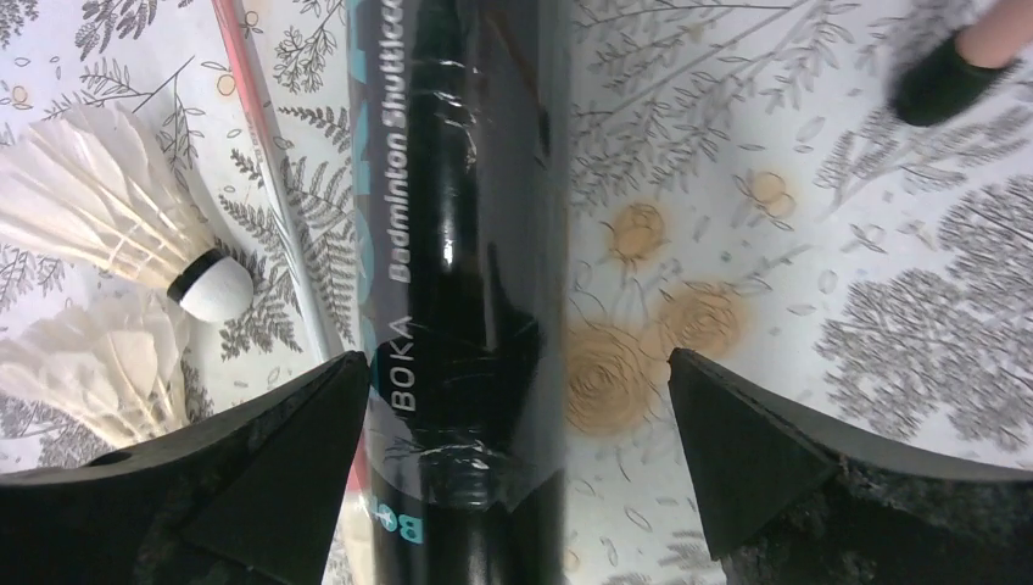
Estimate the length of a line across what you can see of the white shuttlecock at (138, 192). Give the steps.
True span ≈ 5.0 cm
Edges: (108, 269), (158, 145)
Span in the image = √((158 - 108)² + (269 - 145)²) = 134 px
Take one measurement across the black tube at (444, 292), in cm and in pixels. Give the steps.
True span ≈ 5.5 cm
Edges: (358, 292), (562, 292)
Span in the image = 562 - 358 = 204 px
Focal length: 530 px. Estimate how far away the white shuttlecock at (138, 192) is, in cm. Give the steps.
Distance = focal length · true span / span in the image = 530 · 5.0 / 134 = 19.8 cm
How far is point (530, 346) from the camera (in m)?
0.138
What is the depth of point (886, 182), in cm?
16.7
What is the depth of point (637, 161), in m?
0.182
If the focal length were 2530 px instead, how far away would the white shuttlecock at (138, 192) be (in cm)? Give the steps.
Distance = focal length · true span / span in the image = 2530 · 5.0 / 134 = 94.4 cm
